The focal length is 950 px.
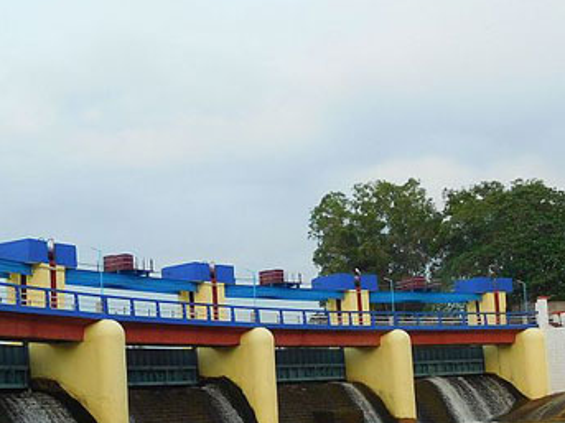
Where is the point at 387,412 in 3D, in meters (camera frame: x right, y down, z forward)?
(5.11, 9.84, 46.58)

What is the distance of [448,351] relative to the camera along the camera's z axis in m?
55.4

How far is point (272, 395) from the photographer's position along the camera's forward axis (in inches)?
1557

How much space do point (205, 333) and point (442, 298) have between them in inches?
948

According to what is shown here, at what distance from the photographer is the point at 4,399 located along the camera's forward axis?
99.0ft

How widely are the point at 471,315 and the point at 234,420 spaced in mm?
23307

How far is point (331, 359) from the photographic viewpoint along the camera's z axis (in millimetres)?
48319

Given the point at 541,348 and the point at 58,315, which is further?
the point at 541,348

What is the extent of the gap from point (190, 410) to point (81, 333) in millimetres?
7599

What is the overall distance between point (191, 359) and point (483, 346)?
23657mm

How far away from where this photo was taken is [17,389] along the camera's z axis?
31.4m

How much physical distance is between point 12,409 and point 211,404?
10695 mm

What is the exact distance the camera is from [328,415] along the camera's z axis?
42806 millimetres

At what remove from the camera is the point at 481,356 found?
57.6 m

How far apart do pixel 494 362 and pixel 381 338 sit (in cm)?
1295

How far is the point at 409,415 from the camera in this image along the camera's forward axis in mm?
46015

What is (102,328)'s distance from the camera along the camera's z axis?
1244 inches

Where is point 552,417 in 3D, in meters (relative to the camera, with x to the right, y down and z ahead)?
(13.54, 10.45, 49.00)

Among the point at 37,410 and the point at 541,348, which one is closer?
the point at 37,410

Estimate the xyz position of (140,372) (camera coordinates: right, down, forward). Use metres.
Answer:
(-5.72, 6.53, 37.76)
